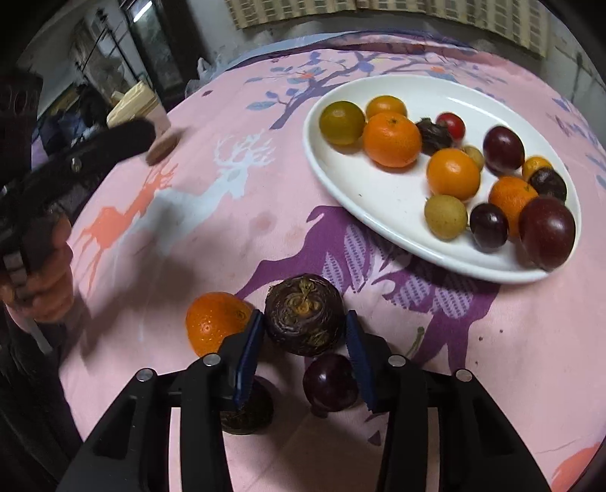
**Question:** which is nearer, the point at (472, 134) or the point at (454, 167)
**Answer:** the point at (454, 167)

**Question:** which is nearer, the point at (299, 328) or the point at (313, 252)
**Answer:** the point at (299, 328)

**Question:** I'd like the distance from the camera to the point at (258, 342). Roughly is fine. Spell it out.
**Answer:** four inches

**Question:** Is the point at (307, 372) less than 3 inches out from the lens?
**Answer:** no

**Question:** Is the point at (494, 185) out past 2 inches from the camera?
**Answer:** yes

